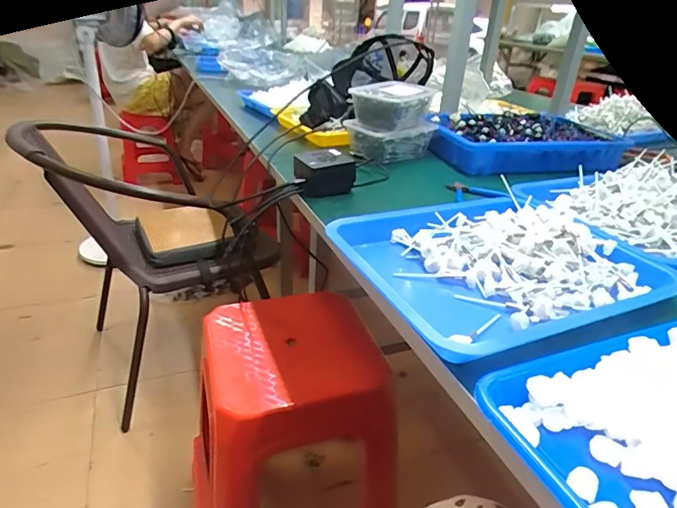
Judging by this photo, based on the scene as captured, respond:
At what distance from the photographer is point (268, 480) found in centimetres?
113.4

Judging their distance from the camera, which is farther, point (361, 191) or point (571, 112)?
point (571, 112)

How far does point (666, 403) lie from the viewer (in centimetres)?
32.8

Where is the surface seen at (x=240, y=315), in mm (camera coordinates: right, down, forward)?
(-195, 123, 908)

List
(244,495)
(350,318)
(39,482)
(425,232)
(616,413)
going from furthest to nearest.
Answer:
1. (39,482)
2. (350,318)
3. (244,495)
4. (425,232)
5. (616,413)

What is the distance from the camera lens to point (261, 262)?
129.3 cm

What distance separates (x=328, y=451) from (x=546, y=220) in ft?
2.824

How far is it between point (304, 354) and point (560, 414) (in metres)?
0.558

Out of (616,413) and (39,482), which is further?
(39,482)

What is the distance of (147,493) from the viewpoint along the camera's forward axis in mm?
1115

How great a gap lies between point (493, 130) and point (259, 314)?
0.608 m

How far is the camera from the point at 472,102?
120.4 cm

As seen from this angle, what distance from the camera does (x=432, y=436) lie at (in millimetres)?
1276

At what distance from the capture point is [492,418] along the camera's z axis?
310 millimetres

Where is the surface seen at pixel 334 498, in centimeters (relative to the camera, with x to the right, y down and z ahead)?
(-1.1, 60.6, 113.0)

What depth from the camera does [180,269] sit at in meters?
1.265

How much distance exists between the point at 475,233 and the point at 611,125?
90.2 cm

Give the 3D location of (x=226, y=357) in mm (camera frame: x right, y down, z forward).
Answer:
(-196, 182, 801)

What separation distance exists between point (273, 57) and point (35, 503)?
6.200 feet

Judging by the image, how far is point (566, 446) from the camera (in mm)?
314

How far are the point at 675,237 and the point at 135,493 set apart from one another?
1231mm

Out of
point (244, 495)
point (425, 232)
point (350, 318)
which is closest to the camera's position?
point (425, 232)

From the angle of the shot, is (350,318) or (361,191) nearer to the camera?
(361,191)
